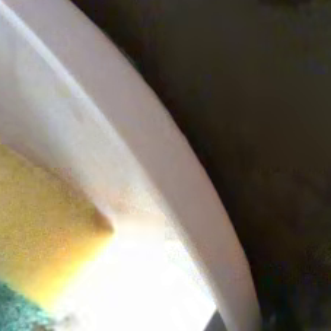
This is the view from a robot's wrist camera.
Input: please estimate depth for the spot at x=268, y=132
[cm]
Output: I'd estimate 7.8 cm.
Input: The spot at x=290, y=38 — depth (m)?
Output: Approximately 0.067 m.
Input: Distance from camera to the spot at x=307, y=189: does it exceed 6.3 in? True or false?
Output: false
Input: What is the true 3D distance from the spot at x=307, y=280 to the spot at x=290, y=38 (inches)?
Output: Roughly 1.8 in in a straight line.
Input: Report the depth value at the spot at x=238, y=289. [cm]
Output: Close to 8.0 cm.
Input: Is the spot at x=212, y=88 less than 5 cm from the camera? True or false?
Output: false
